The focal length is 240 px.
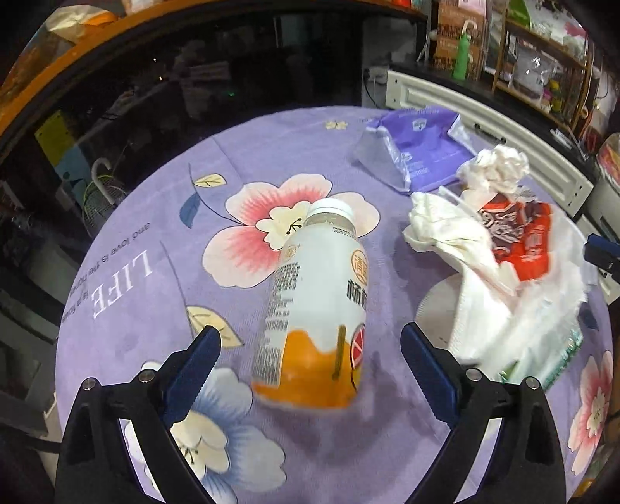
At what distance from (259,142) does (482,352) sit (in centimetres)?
35.5

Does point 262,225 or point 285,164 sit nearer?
point 262,225

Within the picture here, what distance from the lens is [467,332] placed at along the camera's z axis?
0.104 m

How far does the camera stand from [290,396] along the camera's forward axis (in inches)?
3.76

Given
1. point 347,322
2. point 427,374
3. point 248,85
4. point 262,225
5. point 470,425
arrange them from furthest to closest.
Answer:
point 248,85 → point 262,225 → point 347,322 → point 427,374 → point 470,425

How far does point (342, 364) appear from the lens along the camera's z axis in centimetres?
10.3

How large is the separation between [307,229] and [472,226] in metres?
0.113

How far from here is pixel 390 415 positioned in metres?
0.129

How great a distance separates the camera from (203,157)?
0.311 meters

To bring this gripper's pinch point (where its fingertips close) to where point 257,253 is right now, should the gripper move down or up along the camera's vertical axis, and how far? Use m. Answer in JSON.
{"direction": "up", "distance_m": 0.040}

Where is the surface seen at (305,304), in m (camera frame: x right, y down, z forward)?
(-0.003, 0.022, 0.116)

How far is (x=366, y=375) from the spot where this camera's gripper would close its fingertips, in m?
0.061

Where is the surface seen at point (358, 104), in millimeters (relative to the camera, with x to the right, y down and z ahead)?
(273, -892, 1134)

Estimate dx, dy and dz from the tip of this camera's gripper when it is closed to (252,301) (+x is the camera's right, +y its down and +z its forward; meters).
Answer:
(-0.046, -0.002, 0.053)

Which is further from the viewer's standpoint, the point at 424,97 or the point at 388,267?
the point at 424,97

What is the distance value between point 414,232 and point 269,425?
0.171 meters

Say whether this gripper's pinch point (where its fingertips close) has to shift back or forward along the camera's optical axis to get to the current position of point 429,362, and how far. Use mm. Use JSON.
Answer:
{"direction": "back", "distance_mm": 50}

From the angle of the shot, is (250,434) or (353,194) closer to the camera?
(250,434)

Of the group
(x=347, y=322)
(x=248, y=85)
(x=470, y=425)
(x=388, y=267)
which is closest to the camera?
(x=470, y=425)

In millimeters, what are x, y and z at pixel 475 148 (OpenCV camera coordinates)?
(268, -182, 287)

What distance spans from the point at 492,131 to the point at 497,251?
0.650 metres

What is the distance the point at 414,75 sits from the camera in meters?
0.549

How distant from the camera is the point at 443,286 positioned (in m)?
0.177

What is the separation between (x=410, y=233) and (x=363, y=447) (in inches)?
6.20

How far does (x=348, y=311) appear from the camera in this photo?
118 mm

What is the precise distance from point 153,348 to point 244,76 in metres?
1.517

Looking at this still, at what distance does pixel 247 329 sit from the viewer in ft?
0.560
